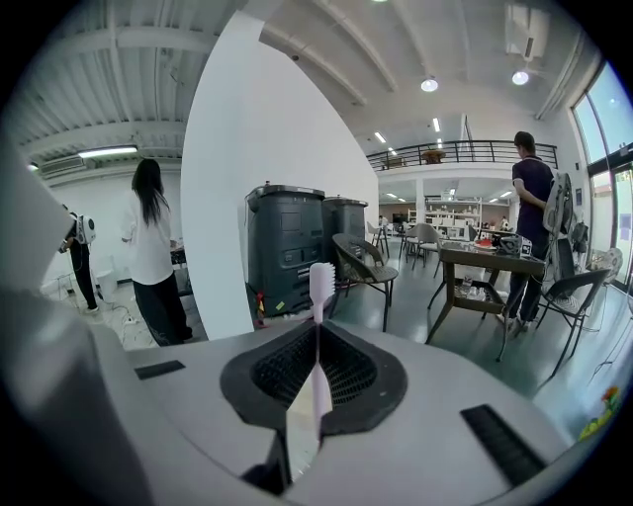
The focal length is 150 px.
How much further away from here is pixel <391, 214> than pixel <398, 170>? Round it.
Pixel <391, 214> sits 2.6 m further back.

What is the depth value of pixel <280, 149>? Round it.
About 1.5 m.

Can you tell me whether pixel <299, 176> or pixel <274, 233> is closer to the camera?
Pixel <274, 233> is in front.

